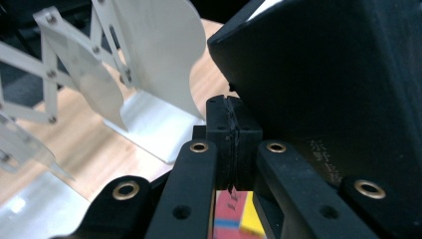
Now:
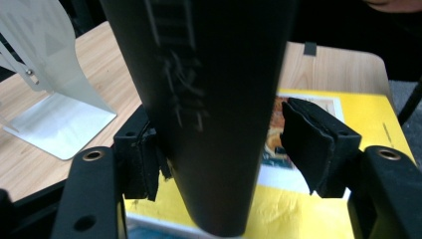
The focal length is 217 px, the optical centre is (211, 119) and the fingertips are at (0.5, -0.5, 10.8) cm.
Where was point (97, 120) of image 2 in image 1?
[186, 126]
